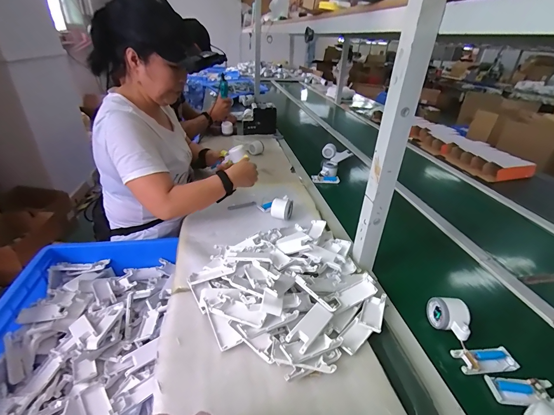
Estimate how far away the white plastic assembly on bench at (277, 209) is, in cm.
83.5
